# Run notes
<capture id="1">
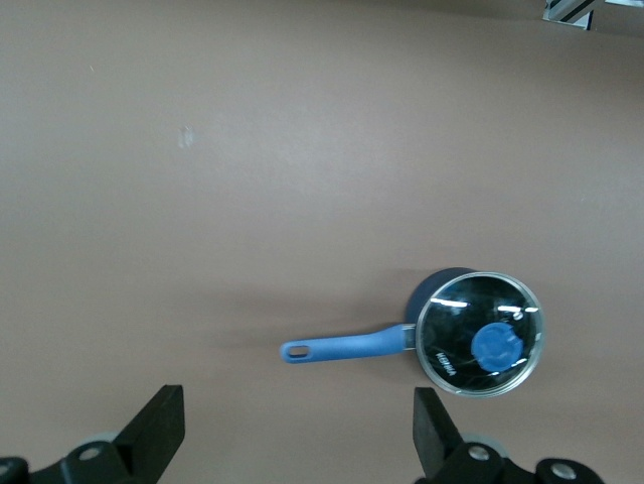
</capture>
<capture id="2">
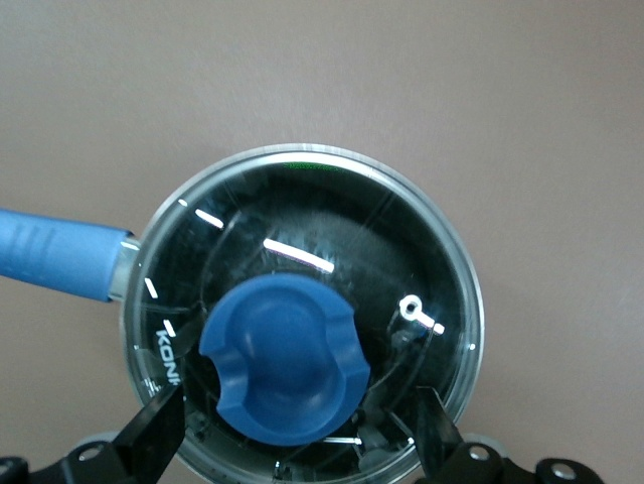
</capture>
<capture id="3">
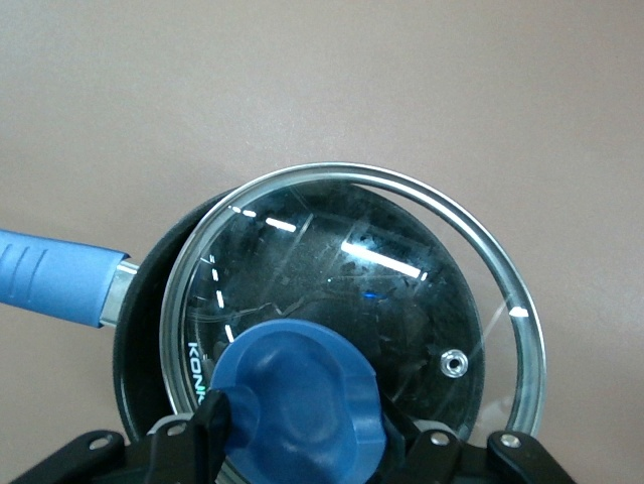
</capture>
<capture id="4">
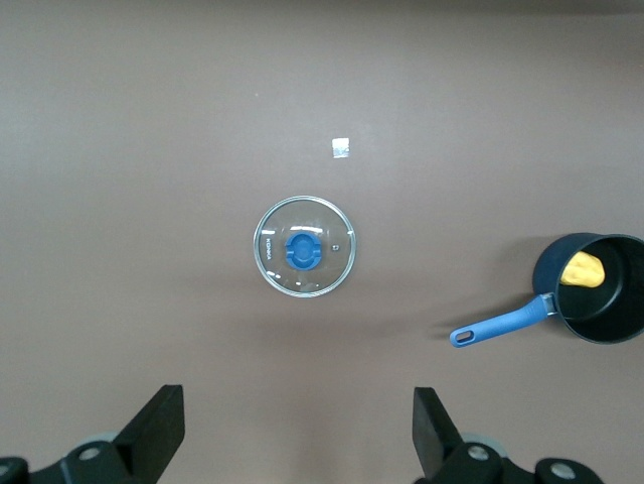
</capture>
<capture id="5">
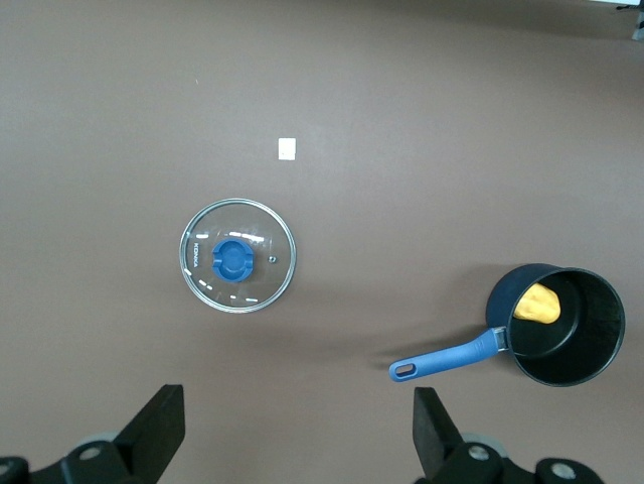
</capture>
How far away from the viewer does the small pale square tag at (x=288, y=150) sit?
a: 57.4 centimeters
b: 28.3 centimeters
a

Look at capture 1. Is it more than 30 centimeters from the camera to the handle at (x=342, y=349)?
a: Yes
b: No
a

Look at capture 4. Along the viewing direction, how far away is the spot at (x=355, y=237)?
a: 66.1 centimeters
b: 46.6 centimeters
a

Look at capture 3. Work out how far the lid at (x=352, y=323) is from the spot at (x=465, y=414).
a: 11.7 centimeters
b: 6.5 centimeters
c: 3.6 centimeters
b

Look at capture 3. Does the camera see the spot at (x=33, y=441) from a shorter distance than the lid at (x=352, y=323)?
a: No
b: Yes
a

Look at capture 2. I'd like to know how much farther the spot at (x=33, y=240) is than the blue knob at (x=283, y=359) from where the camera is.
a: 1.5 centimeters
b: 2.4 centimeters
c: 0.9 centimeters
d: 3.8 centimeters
d

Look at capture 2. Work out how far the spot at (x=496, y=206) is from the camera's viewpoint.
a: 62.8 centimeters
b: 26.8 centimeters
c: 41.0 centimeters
b

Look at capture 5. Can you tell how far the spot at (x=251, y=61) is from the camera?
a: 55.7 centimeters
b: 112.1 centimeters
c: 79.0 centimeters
a

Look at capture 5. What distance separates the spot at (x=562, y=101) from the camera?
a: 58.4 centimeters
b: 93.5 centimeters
a

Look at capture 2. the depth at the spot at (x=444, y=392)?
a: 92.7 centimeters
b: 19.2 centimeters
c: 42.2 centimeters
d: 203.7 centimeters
b

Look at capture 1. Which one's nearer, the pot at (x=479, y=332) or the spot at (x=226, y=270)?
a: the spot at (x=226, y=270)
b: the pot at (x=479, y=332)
b

